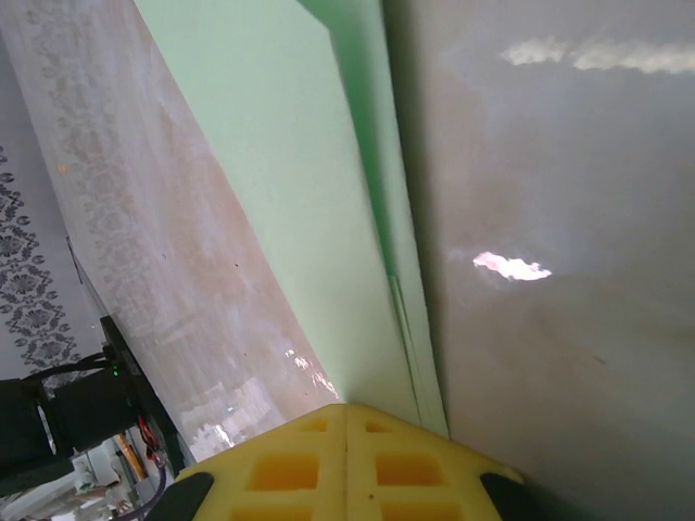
Which is closer: the paper at (293, 185), pixel (20, 329)?
the paper at (293, 185)
Which of pixel (396, 238) and pixel (113, 159) is the camera farther from?
pixel (113, 159)
